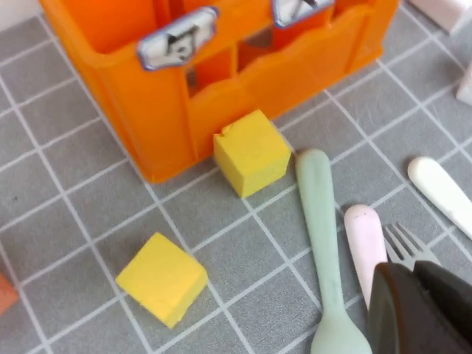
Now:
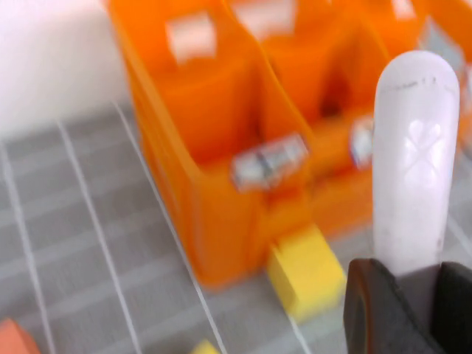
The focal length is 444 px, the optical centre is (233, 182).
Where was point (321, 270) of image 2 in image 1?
[266, 148]
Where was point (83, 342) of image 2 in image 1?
[40, 255]
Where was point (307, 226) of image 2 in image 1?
[246, 106]
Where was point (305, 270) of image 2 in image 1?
[249, 151]
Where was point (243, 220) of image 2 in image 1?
[168, 106]
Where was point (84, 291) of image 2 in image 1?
[32, 207]
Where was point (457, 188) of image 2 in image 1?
[405, 45]
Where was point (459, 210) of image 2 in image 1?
[408, 68]
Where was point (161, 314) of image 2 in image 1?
[115, 217]
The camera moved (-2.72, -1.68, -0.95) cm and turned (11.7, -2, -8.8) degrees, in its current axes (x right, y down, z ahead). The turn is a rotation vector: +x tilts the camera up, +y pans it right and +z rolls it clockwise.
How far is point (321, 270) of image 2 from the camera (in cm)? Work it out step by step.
Same point in image 1: (266, 148)
Lens distortion: small
Without the rotation = (266, 148) rotated by (-11.7, 2, 8.8) degrees = (280, 245)
Disparity in x = 280 - 321 = -41 px
Pixels from centre = 280 - 233 = 47 px
Depth = (focal length · move right - pixels from centre · move ahead) / disparity = (444 · (-2.72) - 47 · (-0.95)) / (-41) = (-1207.68 - (-44.65)) / (-41) = -1163.03 / (-41) = 28.4 cm
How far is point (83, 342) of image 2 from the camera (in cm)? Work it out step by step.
Same point in image 1: (40, 255)
Lens distortion: small
Without the rotation = (40, 255) rotated by (-11.7, 2, 8.8) degrees = (33, 319)
Disparity in x = 33 - 83 = -50 px
Pixels from centre = 33 - 233 = -200 px
Depth = (focal length · move right - pixels from centre · move ahead) / disparity = (444 · (-2.72) - (-200) · (-0.95)) / (-50) = (-1207.68 - 190) / (-50) = -1397.68 / (-50) = 28.0 cm
